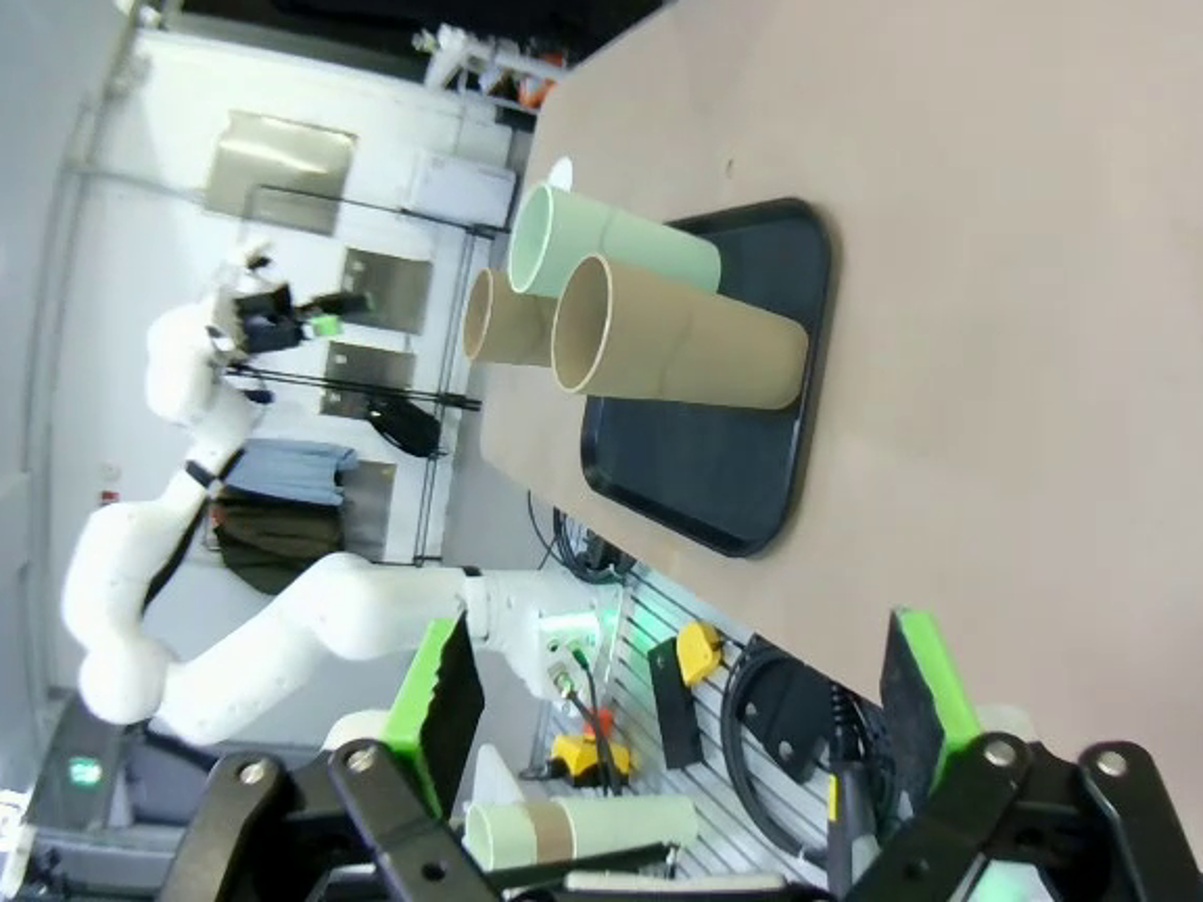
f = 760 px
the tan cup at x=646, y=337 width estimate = 70 millimeters.
